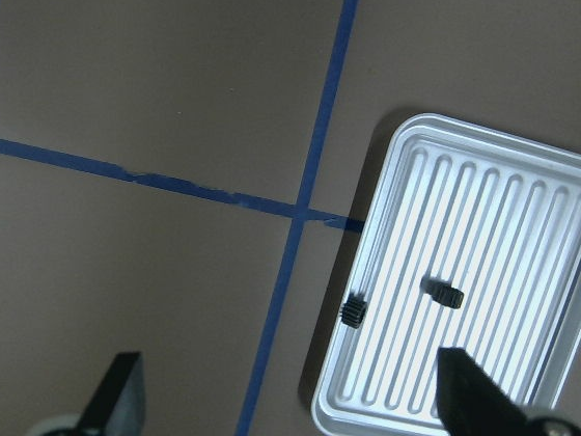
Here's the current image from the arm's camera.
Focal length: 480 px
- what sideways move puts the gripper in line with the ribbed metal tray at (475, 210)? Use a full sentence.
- I need to move sideways to line up with the ribbed metal tray at (475, 210), and the move is 6.2 inches right.
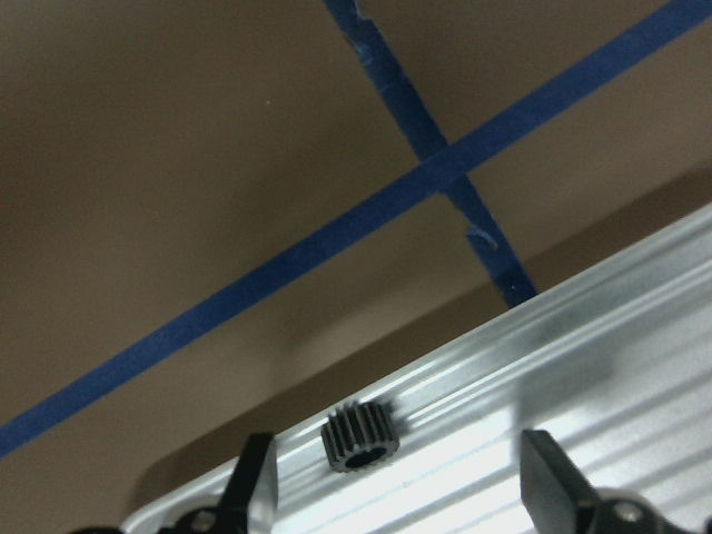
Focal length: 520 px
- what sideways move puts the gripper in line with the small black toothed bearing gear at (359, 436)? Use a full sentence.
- I need to move sideways to line up with the small black toothed bearing gear at (359, 436), and the move is 0.4 inches left.
